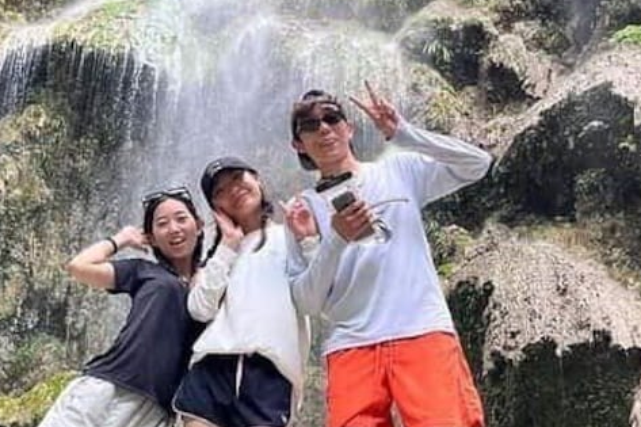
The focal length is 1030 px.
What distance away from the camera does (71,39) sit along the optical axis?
885 centimetres

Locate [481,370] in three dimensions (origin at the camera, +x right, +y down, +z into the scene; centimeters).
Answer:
(96, 94, 606)

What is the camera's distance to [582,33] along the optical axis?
862cm

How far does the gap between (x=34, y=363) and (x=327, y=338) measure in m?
4.76

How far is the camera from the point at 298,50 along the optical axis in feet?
28.4

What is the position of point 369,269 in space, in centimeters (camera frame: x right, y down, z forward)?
(17, 19, 355)

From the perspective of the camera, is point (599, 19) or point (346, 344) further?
point (599, 19)

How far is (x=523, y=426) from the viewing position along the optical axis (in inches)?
229

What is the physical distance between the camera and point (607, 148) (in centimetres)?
671

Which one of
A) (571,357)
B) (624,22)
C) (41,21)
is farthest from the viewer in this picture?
(41,21)

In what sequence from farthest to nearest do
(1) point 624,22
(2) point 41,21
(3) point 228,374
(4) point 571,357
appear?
1. (2) point 41,21
2. (1) point 624,22
3. (4) point 571,357
4. (3) point 228,374

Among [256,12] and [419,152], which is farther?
[256,12]

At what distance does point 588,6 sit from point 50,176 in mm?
4691

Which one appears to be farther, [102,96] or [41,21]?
[41,21]

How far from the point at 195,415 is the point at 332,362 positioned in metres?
0.52

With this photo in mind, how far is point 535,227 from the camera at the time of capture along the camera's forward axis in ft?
22.9

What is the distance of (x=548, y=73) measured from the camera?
8442 millimetres

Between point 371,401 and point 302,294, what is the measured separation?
434 millimetres

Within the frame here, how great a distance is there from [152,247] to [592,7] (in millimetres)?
5744

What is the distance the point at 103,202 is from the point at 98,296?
94 cm

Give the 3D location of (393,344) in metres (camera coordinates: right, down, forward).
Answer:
(0.25, 0.45, 3.49)

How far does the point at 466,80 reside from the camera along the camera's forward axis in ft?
28.3

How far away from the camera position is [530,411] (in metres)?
5.79
